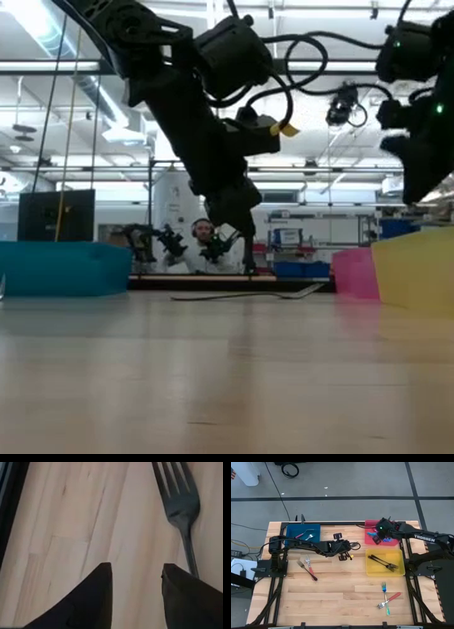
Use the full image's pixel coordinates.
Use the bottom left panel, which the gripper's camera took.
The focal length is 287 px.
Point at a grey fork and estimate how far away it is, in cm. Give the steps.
Location: (179, 509)
Endpoints: (163, 509), (199, 499)
Size in the image = √((199 - 163)² + (509 - 499)²) = 37 px
Actual size ≈ 2.5 cm
Depth = focal length × actual size / size in the image = 287 × 2.5 / 37 = 19.4 cm
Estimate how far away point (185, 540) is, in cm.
18.8
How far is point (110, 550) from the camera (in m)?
0.22
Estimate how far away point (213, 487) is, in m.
0.19
